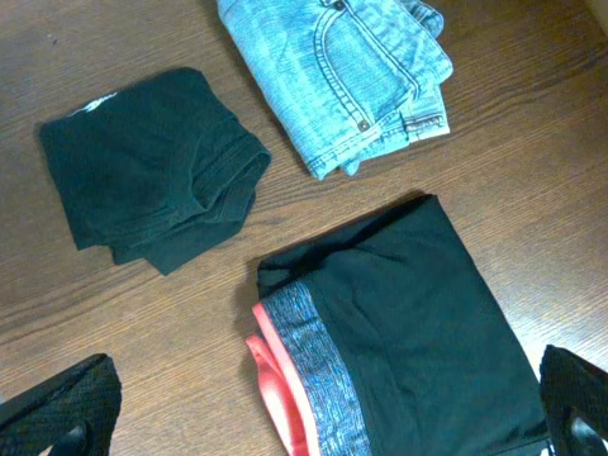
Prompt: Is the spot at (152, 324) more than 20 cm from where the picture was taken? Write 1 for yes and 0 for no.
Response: 1

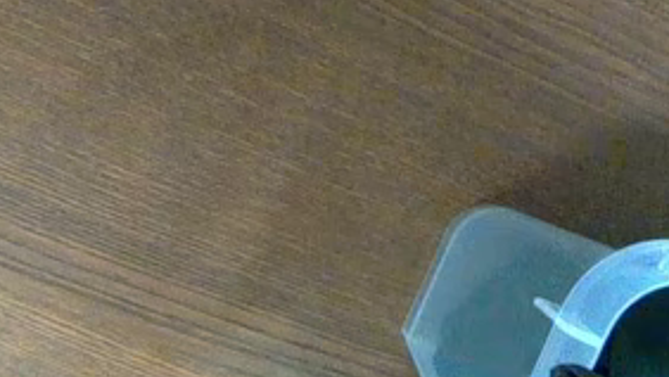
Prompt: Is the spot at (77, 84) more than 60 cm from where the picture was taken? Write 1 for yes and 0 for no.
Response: 0

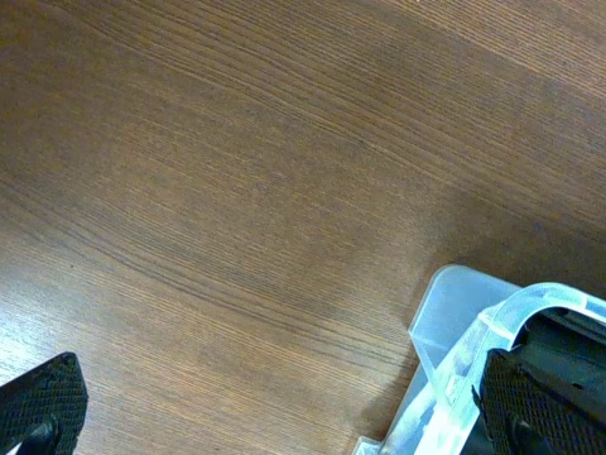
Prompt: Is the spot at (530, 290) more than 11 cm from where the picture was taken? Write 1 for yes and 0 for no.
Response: 1

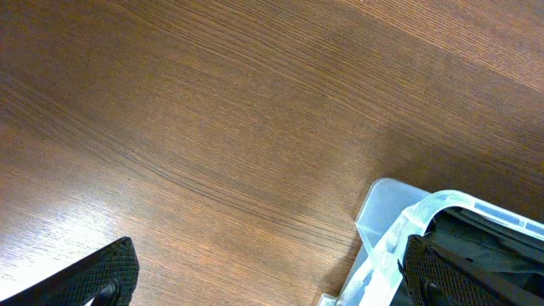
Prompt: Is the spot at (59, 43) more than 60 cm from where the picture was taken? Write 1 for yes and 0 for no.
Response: 0

